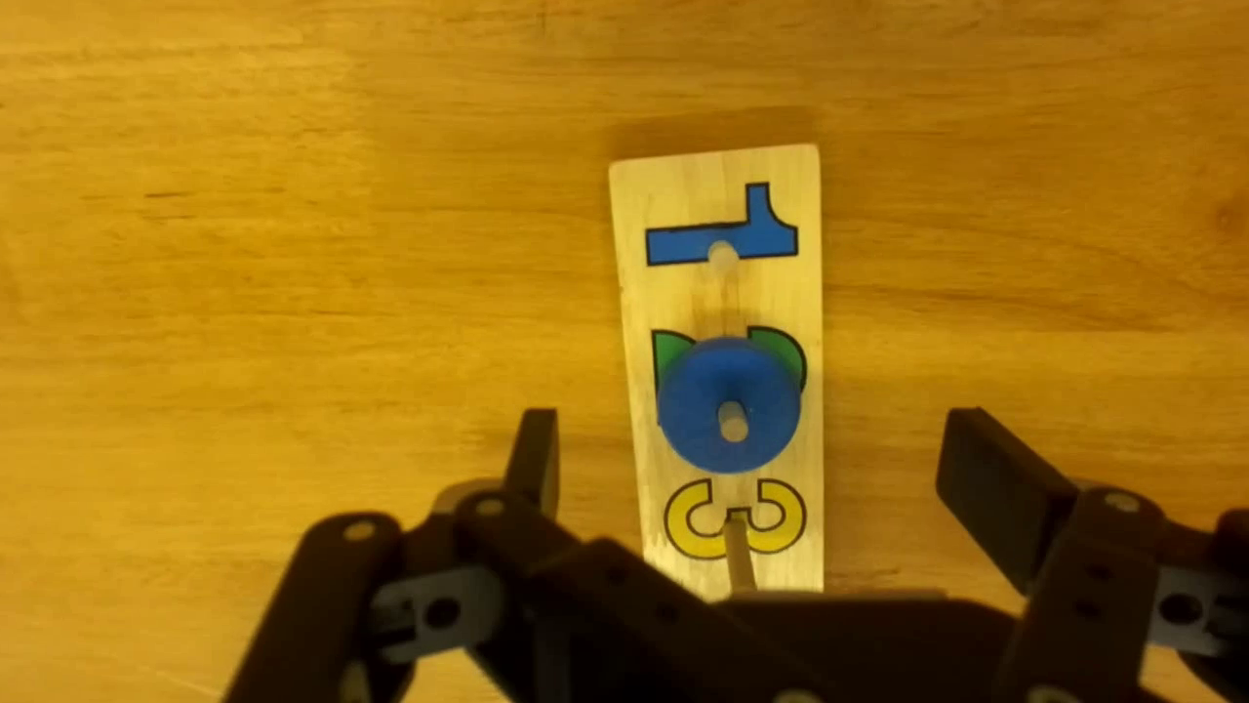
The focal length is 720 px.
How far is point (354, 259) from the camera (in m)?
0.203
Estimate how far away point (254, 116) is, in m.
0.193
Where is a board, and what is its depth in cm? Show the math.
Pixel: (696, 201)
Opposite edges: (712, 153), (743, 511)
Apparent size = sqrt((743 - 712)^2 + (511 - 153)^2) = 359 px
Real size ≈ 10.2 cm
Distance = focal length * real size / apparent size = 720 * 10.2 / 359 = 20.5 cm
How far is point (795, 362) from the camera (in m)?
0.199
